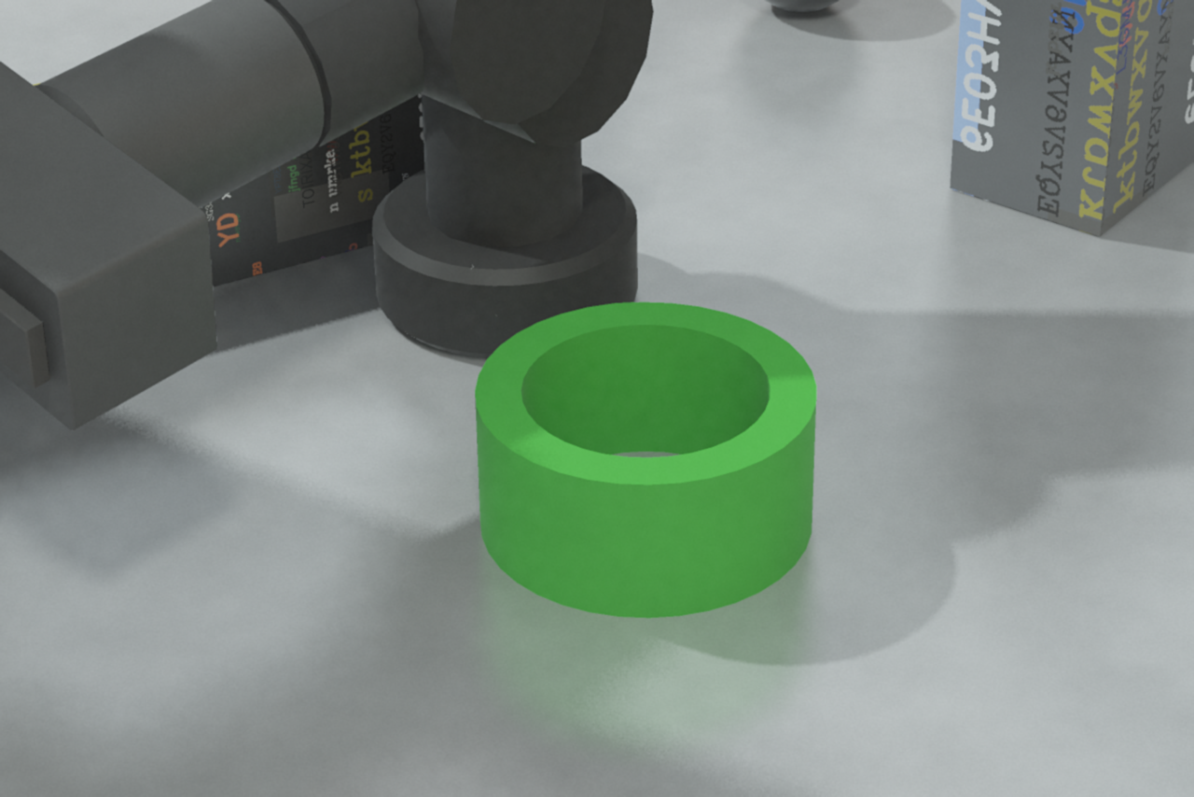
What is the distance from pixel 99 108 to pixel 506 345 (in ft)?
0.504

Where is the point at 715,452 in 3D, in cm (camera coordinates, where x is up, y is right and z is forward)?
(-1.6, 3.5, 84.7)

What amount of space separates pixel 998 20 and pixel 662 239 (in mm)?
144

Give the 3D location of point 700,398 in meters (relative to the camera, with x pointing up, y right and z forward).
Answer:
(0.000, 0.033, 0.919)

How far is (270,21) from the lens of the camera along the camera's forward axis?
85.3 cm

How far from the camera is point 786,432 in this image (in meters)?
0.855

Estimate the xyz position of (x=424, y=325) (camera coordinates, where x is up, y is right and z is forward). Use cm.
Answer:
(2.5, -5.9, 98.3)

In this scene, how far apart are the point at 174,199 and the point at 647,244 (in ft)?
0.965

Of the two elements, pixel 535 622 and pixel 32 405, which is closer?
pixel 535 622

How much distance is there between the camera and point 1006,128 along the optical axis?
105.4cm

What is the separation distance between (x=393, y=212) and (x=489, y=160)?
5.4 centimetres

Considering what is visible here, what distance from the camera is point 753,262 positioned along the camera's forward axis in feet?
3.406

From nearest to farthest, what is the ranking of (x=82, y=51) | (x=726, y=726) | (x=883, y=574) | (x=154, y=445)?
1. (x=726, y=726)
2. (x=883, y=574)
3. (x=154, y=445)
4. (x=82, y=51)

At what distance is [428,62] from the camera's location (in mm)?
883

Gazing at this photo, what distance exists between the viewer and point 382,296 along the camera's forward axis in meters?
1.000

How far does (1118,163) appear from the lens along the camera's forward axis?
41.03 inches

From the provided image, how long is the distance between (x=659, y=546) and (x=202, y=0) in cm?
48.3

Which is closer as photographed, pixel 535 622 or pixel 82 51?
pixel 535 622

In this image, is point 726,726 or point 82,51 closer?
point 726,726

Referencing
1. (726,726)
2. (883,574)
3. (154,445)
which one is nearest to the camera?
(726,726)

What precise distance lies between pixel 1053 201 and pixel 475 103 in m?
0.265

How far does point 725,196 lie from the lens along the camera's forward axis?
42.55 inches

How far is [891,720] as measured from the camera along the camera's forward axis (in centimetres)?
81.7
